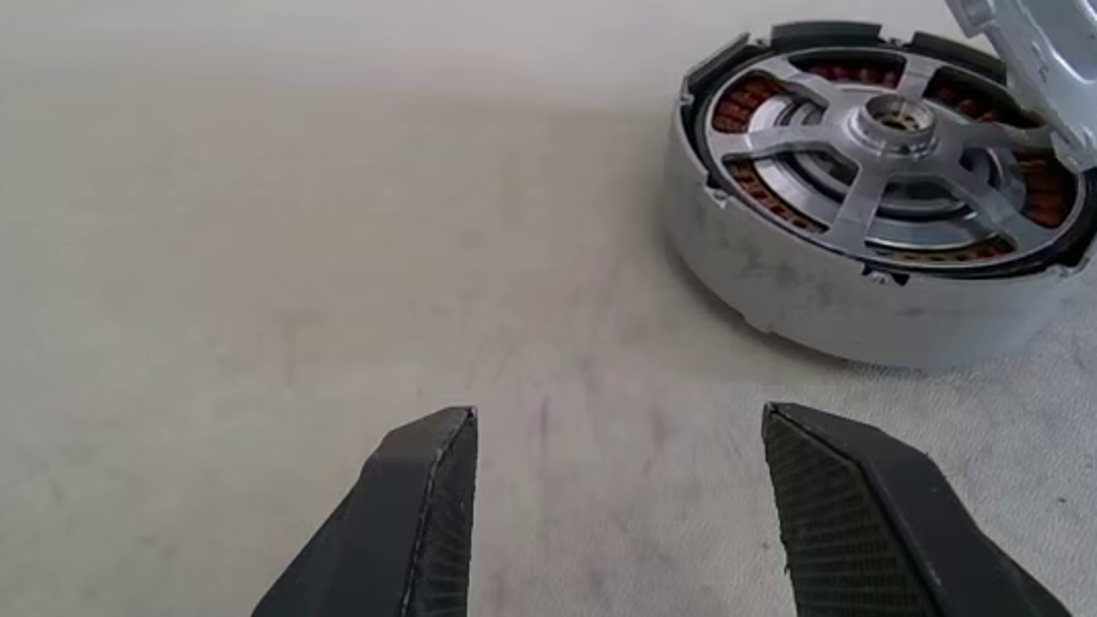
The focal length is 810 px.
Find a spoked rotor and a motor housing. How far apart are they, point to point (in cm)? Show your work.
Spoked rotor: at (877, 153), depth ≈ 16.1 cm
Motor housing: at (842, 303), depth ≈ 15.0 cm
Gap in the image plane ≈ 3.3 cm
Depth gap = 16.1 - 15.0 = 1.1 cm
Distance = √(gap in the image plane² + depth gap²) = √(3.3² + 1.1²) = 3.5 cm
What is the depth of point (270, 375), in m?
0.157
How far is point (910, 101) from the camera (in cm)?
16.8
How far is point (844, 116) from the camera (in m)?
0.169
